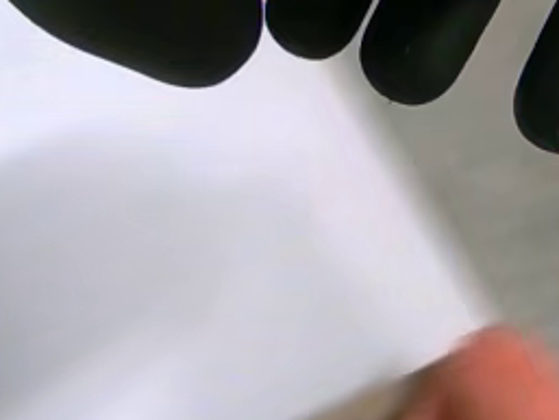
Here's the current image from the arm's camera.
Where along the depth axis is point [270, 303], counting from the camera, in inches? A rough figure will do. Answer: 19 inches.
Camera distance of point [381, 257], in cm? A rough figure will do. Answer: 62 centimeters.
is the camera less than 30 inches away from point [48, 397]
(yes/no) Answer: Yes.
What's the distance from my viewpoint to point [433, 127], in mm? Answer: 710 millimeters.
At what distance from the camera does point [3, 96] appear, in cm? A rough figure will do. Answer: 39 centimeters.
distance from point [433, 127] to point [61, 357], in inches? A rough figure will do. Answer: 17 inches.
